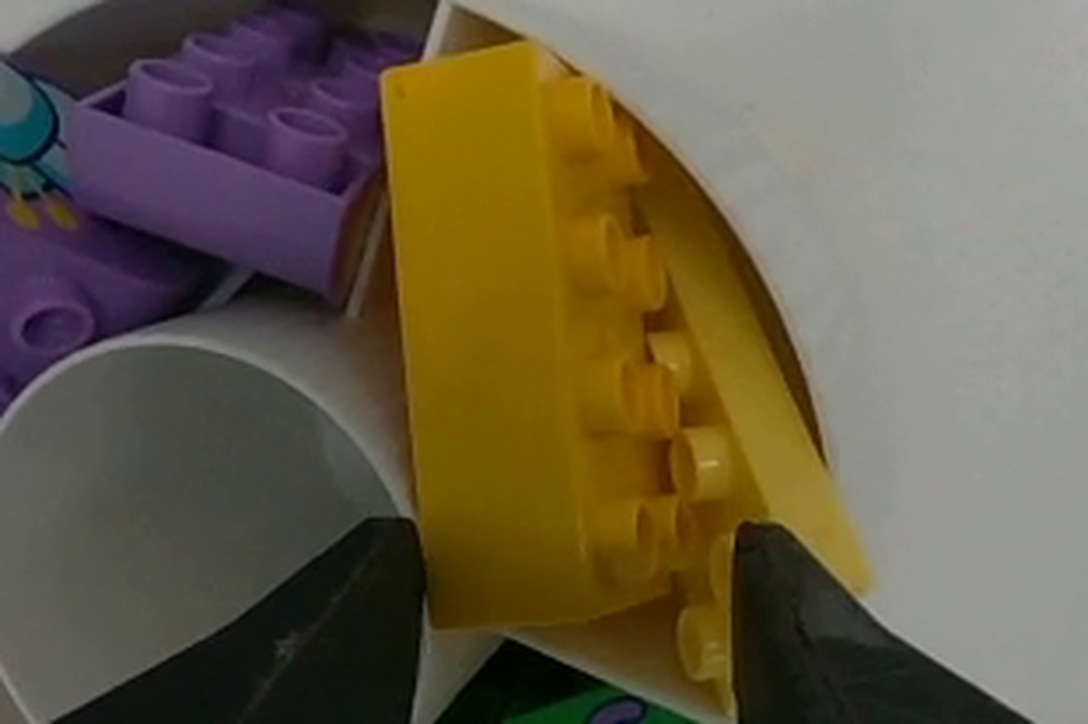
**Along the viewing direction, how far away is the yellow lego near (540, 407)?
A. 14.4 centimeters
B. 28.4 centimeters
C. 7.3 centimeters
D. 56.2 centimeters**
A. 14.4 centimeters

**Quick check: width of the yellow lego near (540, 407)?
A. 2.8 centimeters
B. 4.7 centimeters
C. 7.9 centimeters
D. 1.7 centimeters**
A. 2.8 centimeters

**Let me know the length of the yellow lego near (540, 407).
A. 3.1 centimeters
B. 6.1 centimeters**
B. 6.1 centimeters

